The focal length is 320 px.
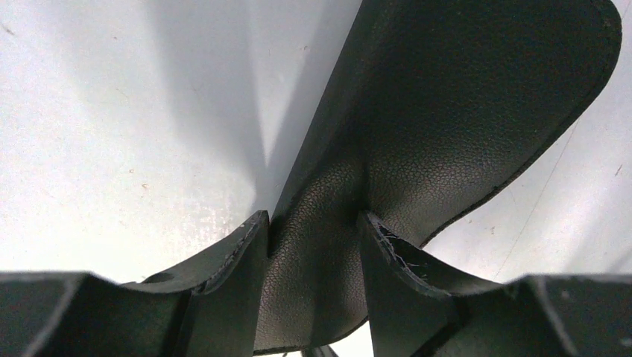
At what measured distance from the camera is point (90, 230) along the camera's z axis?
141 millimetres

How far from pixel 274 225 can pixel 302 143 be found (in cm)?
4.1

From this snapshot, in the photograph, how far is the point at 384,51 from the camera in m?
0.123

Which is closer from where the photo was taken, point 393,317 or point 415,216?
point 393,317

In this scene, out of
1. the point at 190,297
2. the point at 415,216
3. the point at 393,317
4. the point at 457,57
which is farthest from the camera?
the point at 415,216

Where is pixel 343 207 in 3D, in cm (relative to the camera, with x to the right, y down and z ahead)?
(1.2, 1.3, 14.8)

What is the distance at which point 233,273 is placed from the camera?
3.26 inches

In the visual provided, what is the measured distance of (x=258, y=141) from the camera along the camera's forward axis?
5.59 inches

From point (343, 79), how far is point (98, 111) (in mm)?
93

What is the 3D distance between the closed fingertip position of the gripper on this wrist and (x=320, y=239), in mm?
11

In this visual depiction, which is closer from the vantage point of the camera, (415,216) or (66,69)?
(66,69)

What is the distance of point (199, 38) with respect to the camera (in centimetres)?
11.5

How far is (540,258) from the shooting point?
0.265 m

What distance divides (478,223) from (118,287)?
222 mm

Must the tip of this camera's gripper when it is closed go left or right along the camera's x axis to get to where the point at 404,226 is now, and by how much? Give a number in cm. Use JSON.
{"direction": "right", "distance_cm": 4.6}

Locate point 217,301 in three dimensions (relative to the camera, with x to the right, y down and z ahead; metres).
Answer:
(-0.022, 0.027, 0.071)

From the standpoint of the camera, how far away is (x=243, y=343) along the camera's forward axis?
0.096m

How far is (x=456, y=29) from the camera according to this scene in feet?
0.414

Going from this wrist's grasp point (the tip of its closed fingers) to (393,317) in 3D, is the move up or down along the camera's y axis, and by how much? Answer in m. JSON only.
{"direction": "down", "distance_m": 0.018}

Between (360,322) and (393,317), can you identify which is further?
(360,322)

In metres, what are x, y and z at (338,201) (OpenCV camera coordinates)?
(0.009, 0.011, 0.146)

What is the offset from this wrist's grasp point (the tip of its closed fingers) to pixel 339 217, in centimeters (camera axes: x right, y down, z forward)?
(1.1, -0.1, 0.1)

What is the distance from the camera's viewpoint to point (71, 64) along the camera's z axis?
10.8 cm

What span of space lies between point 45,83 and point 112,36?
2.9cm

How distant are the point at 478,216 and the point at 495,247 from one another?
0.043m

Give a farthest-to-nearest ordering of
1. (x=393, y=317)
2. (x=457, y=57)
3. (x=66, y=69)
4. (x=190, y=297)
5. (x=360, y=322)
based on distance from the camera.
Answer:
(x=360, y=322)
(x=457, y=57)
(x=66, y=69)
(x=393, y=317)
(x=190, y=297)

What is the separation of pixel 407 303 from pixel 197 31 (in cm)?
11.1
